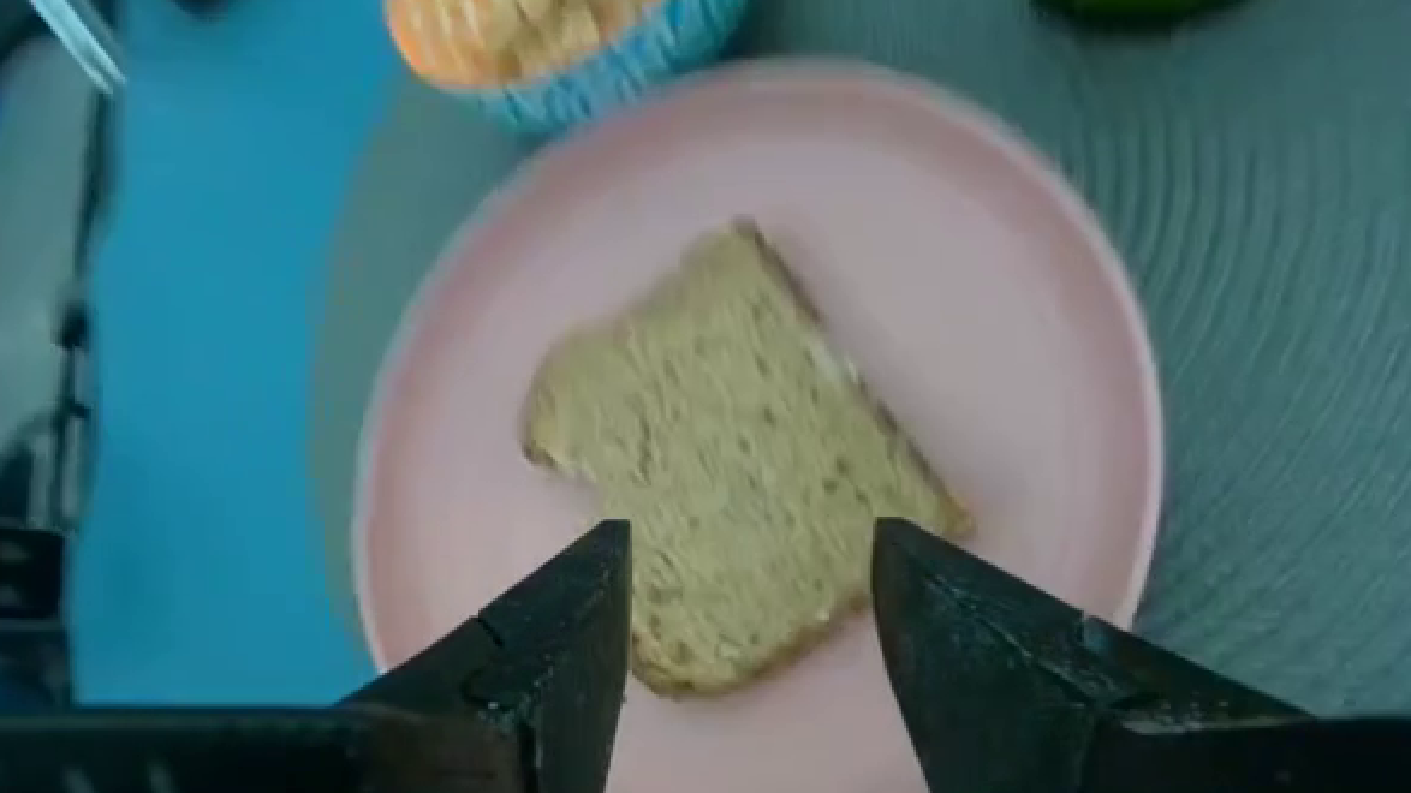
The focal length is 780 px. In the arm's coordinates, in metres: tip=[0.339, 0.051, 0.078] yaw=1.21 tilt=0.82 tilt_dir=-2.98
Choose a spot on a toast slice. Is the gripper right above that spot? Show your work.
Toast slice: at (700, 407)
Spot straight below the gripper: (886, 601)
Error right in the image ≈ -0.040 m
Error up in the image ≈ 0.048 m
Image right, in the arm's axes = (cos(yaw), sin(yaw)) = (cos(1.21), sin(1.21)) = (0.353, 0.936)
Image up, in the arm's axes = (-sin(yaw), cos(yaw)) = (-0.936, 0.353)
Move = error right · image right + error up · image up = -0.040 · (0.353, 0.936) + 0.048 · (-0.936, 0.353) = (-0.059, -0.020) m
New position = tip + move = (0.339, 0.051) + (-0.059, -0.020) = (0.280, 0.031) m
Length of the move = √((-0.059)² + (-0.020)²) = 0.062 m
Lined up (within 0.02 m)? 0.062 ≥ 0.02, so no
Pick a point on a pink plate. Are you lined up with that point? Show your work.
Pink plate: at (941, 241)
Spot straight below the gripper: (886, 601)
Error right in the image ≈ 0.022 m
Error up in the image ≈ 0.082 m
Image right, in the arm's axes = (cos(yaw), sin(yaw)) = (cos(1.21), sin(1.21)) = (0.353, 0.936)
Image up, in the arm's axes = (-sin(yaw), cos(yaw)) = (-0.936, 0.353)
Move = error right · image right + error up · image up = 0.022 · (0.353, 0.936) + 0.082 · (-0.936, 0.353) = (-0.069, 0.050) m
New position = tip + move = (0.339, 0.051) + (-0.069, 0.050) = (0.270, 0.101) m
Length of the move = √((-0.069)² + 0.050²) = 0.085 m
Lined up (within 0.02 m)? 0.085 ≥ 0.02, so no
